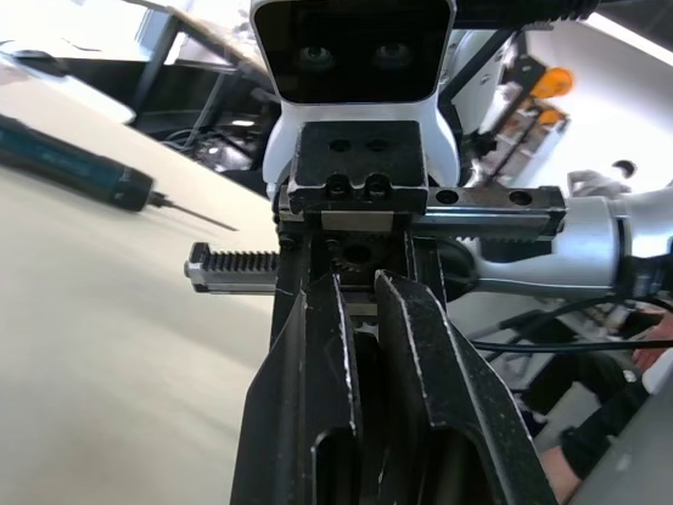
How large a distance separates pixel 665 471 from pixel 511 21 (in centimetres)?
23.4

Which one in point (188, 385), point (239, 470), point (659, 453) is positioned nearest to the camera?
point (239, 470)

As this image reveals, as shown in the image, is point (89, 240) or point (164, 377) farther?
point (89, 240)

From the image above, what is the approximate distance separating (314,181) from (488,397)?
0.068 metres

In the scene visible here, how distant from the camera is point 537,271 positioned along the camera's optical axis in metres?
0.316

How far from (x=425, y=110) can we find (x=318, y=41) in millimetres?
36

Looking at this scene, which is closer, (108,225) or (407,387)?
(407,387)

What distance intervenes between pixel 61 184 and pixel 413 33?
15.81 inches

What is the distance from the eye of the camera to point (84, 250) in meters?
0.359

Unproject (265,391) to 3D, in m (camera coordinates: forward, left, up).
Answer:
(0.064, 0.010, -0.019)

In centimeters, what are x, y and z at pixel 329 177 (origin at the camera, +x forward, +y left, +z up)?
(11.7, 0.2, 1.8)

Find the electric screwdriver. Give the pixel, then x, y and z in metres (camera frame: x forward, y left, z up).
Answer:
[48,155], at (0.388, 0.239, 0.081)

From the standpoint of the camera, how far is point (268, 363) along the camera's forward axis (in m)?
0.069

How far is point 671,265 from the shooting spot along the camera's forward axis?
0.289 metres

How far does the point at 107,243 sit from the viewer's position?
1.255 feet

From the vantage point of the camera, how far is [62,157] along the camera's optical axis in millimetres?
395

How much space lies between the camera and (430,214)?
12.9 centimetres

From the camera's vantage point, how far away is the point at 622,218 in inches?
11.99
